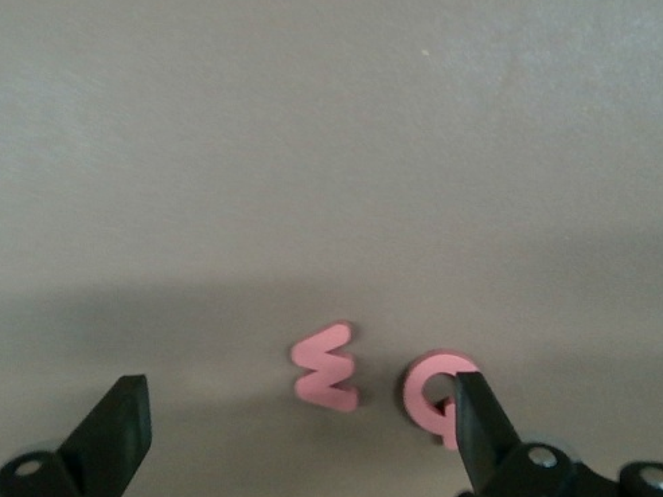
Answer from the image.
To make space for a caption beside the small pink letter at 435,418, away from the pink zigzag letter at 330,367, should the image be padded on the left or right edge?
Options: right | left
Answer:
right
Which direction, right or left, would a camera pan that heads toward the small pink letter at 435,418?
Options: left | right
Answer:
right
